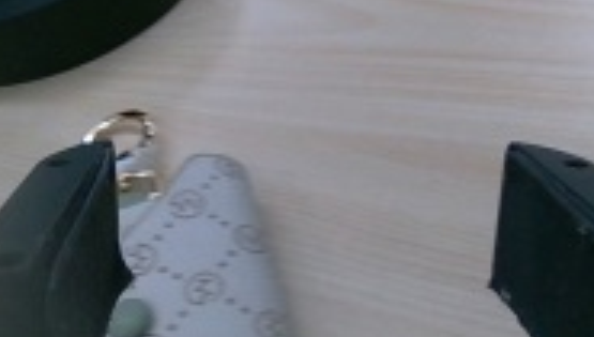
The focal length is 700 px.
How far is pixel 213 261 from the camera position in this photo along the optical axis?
0.161 metres

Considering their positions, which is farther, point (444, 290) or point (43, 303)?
point (444, 290)

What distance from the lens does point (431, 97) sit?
21.6 cm

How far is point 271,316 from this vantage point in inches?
6.04

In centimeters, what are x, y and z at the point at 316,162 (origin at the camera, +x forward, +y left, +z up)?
(20.7, -0.5, 0.2)

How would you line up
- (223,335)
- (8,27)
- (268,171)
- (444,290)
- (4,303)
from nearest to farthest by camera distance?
(4,303)
(223,335)
(444,290)
(268,171)
(8,27)

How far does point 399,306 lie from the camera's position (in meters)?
0.175

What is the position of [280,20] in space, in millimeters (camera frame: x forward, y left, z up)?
(250, 6, 53)

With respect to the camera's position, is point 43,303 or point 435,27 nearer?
point 43,303

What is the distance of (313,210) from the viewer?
0.197m

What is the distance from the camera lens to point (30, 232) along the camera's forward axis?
7.4 centimetres

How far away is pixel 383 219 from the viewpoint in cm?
19.2

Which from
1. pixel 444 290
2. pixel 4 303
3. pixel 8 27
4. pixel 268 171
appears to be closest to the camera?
pixel 4 303

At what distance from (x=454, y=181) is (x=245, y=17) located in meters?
0.103

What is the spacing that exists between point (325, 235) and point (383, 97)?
0.172 feet

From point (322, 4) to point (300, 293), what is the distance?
0.116 meters

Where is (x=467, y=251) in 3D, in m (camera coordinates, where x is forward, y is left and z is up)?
(0.182, -0.043, -0.021)

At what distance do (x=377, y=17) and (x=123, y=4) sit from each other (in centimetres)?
9.0

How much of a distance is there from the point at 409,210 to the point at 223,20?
10.7 cm

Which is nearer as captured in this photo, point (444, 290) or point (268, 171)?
point (444, 290)

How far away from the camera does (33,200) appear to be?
0.082m

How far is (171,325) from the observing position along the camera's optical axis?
0.150 m
